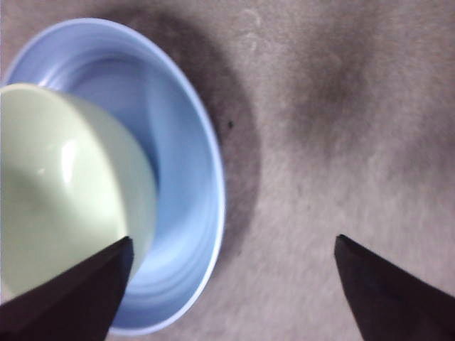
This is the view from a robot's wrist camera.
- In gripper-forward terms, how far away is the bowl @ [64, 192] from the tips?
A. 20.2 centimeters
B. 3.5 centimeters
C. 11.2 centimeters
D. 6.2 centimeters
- C.
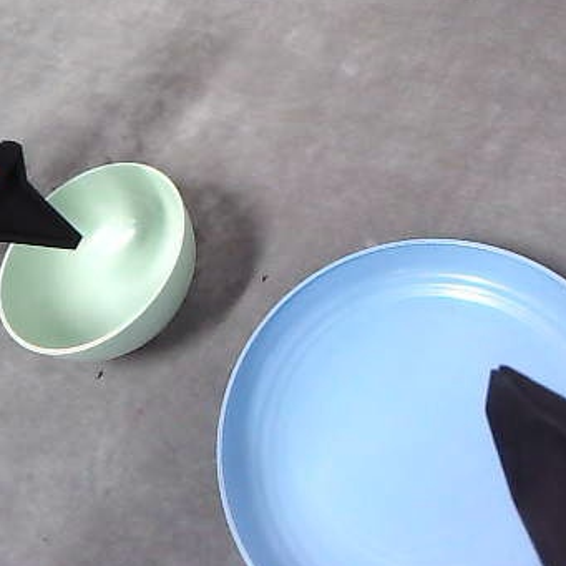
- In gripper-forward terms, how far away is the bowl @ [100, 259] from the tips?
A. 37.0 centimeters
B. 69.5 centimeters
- A.
